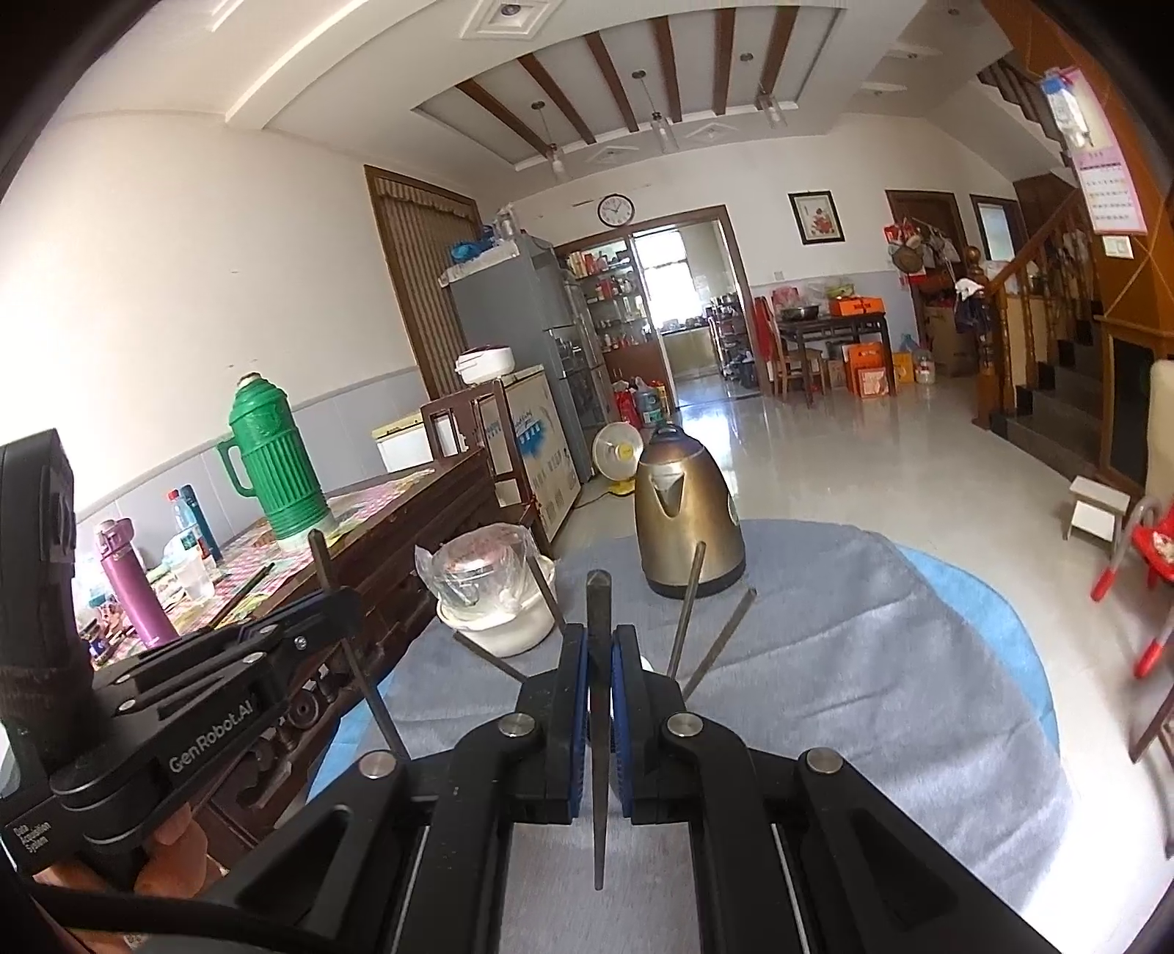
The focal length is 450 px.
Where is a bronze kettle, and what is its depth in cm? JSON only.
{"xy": [682, 494], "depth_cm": 56.3}
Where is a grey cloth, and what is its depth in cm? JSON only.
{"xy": [845, 654], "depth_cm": 42.0}
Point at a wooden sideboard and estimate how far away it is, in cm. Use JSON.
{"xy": [454, 501], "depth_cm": 90.6}
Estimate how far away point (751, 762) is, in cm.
6.7
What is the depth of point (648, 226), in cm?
372.3
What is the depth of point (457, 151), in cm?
238.3
